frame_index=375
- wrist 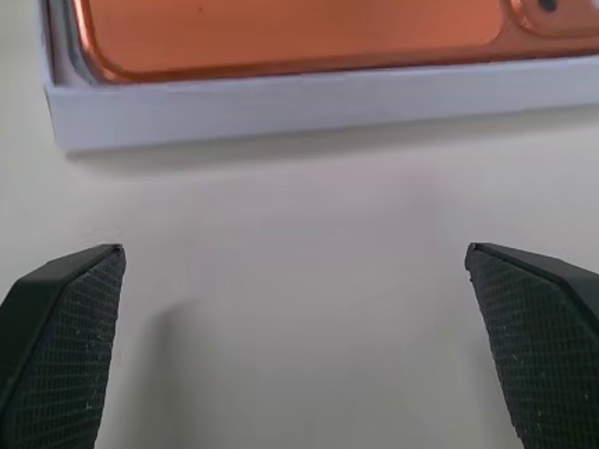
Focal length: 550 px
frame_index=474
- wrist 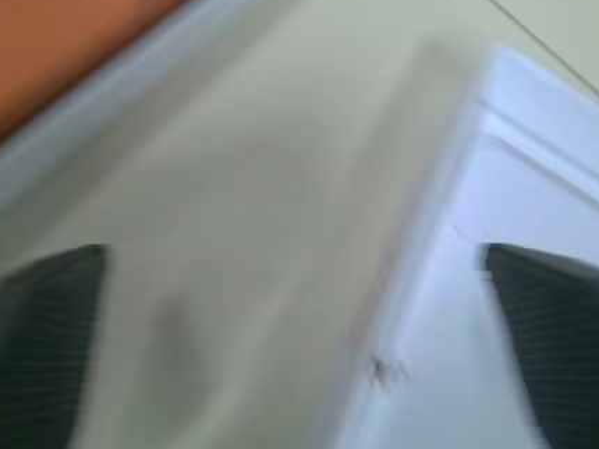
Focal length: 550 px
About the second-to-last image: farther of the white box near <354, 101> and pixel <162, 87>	the white box near <354, 101>
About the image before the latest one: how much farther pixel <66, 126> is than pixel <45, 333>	0.061 metres
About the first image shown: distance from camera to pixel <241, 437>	0.109 metres
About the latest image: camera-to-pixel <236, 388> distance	0.127 metres
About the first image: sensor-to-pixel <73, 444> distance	0.070 metres
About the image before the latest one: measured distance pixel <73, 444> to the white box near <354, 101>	0.109 metres
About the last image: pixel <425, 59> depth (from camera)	0.198 metres
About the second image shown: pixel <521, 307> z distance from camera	0.093 metres
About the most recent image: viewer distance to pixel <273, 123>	0.163 metres
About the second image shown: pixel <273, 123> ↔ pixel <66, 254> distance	0.091 metres
